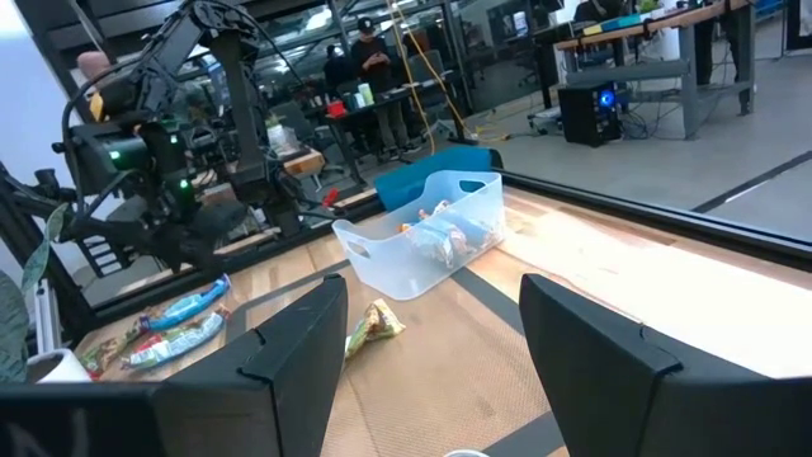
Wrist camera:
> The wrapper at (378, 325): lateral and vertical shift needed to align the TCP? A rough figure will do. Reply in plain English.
Just 4 cm left and 18 cm down.
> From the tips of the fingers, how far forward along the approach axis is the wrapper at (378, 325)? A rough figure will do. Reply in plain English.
Around 26 cm forward.
